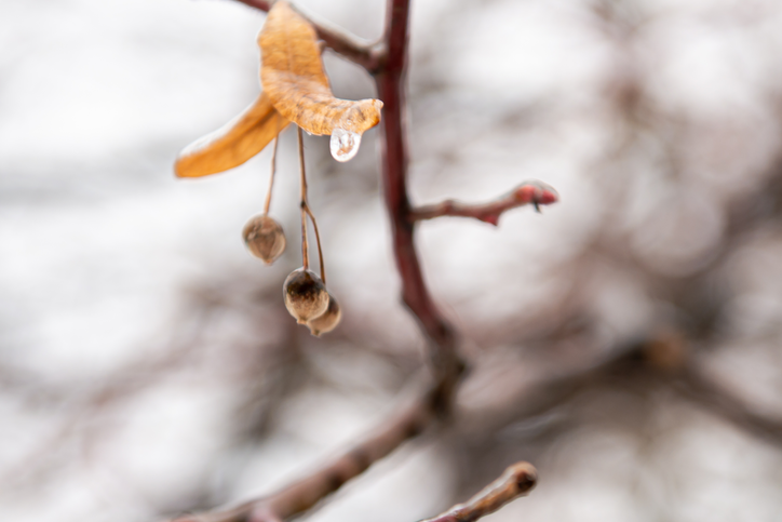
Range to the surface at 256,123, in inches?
Close to 5.1 in.
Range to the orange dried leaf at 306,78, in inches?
Close to 4.6 in.
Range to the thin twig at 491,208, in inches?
Close to 5.9 in.
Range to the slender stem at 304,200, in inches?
Close to 5.3 in.
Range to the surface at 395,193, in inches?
Close to 6.6 in.
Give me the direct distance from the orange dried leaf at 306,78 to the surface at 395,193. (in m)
Roughly 0.052 m in a straight line.
